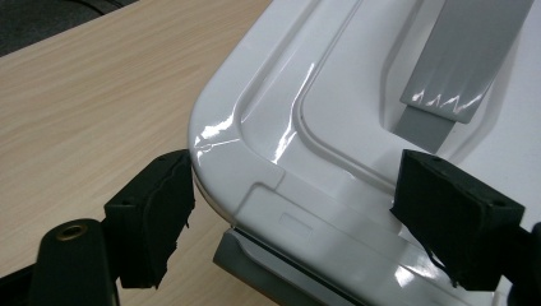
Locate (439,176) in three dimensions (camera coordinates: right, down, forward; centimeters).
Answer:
(4.7, 0.6, 7.6)

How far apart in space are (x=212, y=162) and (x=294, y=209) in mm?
32

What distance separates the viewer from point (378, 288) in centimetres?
8.2

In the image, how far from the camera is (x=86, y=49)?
27.7 centimetres

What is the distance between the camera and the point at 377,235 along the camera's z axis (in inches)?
3.46

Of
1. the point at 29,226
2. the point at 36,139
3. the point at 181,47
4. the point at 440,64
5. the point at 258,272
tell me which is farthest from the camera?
the point at 181,47

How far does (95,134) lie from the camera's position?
0.242 meters

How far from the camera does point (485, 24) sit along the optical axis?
0.384ft

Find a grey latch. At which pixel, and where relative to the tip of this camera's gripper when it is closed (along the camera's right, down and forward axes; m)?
[255, 262], offset (-0.014, 0.027, -0.025)

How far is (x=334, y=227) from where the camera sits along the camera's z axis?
0.089 m

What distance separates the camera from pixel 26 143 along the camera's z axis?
0.234 meters

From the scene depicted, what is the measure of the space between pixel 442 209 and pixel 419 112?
53 mm

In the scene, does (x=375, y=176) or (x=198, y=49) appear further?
(x=198, y=49)

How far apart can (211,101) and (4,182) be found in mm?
227

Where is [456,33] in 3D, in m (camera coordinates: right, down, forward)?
(0.082, -0.053, 0.121)

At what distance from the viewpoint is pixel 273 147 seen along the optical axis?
111 mm

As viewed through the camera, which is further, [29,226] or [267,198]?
[29,226]

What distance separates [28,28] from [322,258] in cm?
146.4
